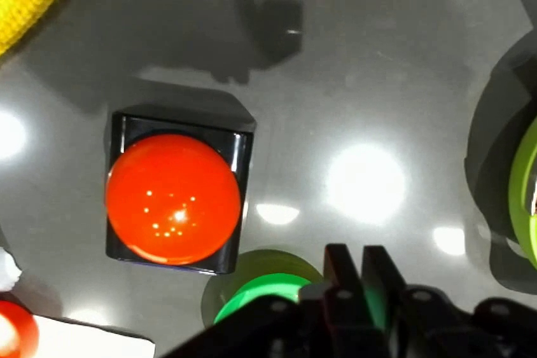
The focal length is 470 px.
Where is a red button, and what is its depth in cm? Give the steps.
Position in the image: (170, 194)
Edge pixels: (105, 199), (240, 199)
Apparent span = 240 - 105 = 135 px
True span: about 8.7 cm
Depth = focal length * true span / apparent span = 470 * 8.7 / 135 = 30.3 cm
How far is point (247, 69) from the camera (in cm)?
36.7
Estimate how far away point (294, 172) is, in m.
0.393
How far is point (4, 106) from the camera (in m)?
0.380
